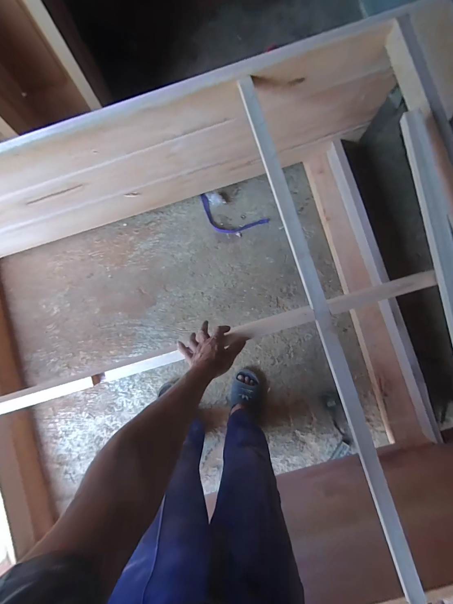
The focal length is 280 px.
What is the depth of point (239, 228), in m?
1.18
